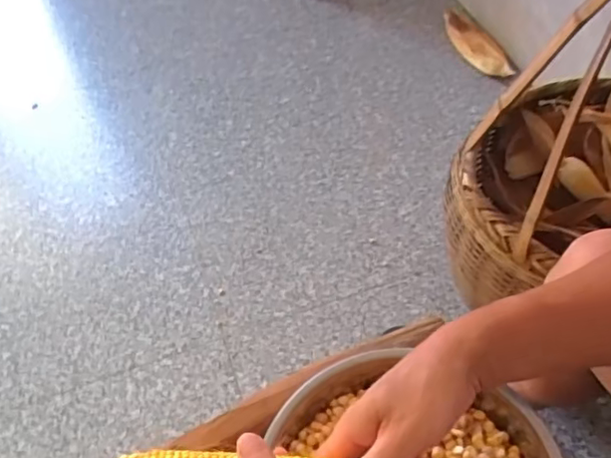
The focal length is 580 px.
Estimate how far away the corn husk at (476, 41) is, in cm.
127.3
